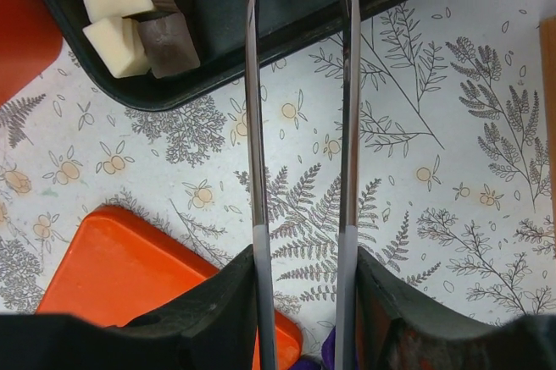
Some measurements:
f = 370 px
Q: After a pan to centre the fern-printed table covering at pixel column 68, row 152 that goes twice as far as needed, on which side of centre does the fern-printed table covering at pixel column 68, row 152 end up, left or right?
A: right
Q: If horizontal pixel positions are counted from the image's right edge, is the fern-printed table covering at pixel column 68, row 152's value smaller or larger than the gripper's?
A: larger
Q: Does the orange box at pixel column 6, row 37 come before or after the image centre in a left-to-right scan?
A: before
